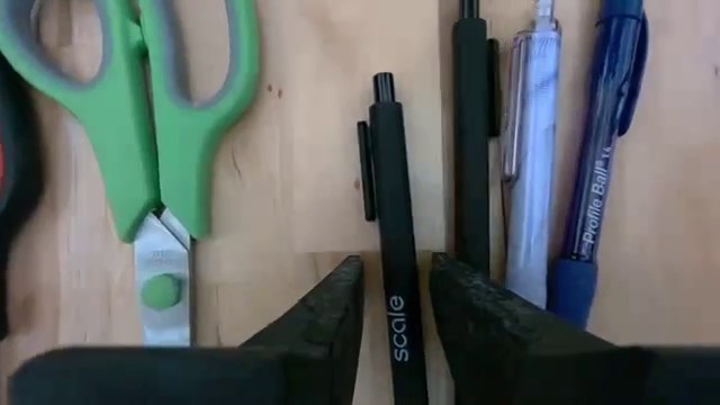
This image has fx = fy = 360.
> How much farther forward along the approach axis is the blue pen located at column 621, row 41 than the fingertips?
0.9 centimetres
> Under 20 centimetres from my fingertips to the scissors located at column 153, row 144?
(a) Yes
(b) No
a
> For alignment with the blue pen located at column 621, row 41, is a left correction of the hand required?
(a) Yes
(b) No
b
> Vertically, in the gripper's view, how far is the blue pen located at column 621, row 41 from the jaws' center line?
(a) down by 6.3 centimetres
(b) up by 6.3 centimetres
b
